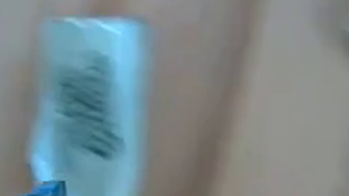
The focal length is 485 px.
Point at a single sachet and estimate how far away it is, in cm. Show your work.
Location: (88, 107)
Edge pixels: (35, 111), (147, 117)
Apparent size = √((147 − 35)² + (117 − 111)²) = 112 px
Real size ≈ 3.7 cm
Distance = focal length × real size ÷ apparent size = 485 × 3.7 ÷ 112 = 16.0 cm
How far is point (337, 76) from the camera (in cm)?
15.5
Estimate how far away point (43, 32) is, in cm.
16.3
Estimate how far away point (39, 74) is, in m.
0.161
